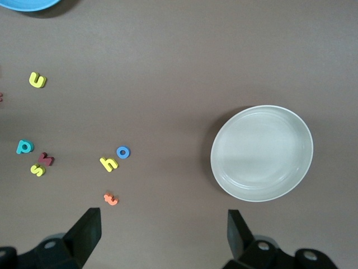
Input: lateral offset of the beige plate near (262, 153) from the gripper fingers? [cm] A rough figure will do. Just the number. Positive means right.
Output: 18
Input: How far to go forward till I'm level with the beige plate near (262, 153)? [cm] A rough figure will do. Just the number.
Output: 27
